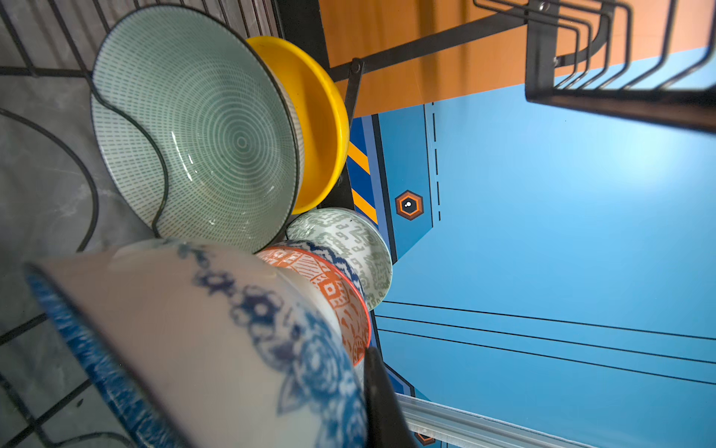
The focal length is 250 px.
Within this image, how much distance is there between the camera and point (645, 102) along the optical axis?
91mm

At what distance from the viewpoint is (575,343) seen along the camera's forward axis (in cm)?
38.6

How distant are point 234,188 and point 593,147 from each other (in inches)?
15.04

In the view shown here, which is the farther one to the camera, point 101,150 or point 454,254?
point 454,254

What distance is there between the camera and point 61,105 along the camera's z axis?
128 mm

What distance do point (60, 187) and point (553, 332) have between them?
0.566 meters

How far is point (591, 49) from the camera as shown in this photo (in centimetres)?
17.2

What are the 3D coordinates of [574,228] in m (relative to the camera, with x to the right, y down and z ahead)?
(0.294, 0.015, 0.327)

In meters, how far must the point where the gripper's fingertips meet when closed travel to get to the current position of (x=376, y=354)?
0.014

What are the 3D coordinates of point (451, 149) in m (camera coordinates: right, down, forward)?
(0.141, -0.086, 0.345)

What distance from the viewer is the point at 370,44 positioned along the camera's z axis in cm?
33.1

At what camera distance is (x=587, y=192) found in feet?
1.009

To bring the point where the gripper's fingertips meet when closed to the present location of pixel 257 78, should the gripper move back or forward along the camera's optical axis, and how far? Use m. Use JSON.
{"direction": "forward", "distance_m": 0.032}

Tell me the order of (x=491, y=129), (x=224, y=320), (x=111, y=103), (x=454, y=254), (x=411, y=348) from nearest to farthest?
(x=224, y=320) → (x=111, y=103) → (x=491, y=129) → (x=454, y=254) → (x=411, y=348)

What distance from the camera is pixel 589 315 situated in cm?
36.2

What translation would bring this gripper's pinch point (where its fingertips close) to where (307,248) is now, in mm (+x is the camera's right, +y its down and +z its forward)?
(-28, -30, 82)

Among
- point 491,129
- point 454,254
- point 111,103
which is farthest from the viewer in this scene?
point 454,254

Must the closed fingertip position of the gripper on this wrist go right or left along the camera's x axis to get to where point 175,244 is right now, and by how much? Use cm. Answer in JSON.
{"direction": "left", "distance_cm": 4.1}

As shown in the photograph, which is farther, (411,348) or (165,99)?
(411,348)

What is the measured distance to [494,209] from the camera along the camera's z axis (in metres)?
0.355

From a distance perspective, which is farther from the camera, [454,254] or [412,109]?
[454,254]

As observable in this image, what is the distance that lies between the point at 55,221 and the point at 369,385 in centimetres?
16.7

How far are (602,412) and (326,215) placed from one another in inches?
21.77

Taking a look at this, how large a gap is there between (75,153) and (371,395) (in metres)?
0.180

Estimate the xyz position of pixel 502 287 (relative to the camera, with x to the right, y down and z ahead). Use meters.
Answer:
(0.241, 0.104, 0.395)

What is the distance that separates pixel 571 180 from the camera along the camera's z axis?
0.309m

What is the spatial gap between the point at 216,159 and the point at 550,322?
1.615 ft
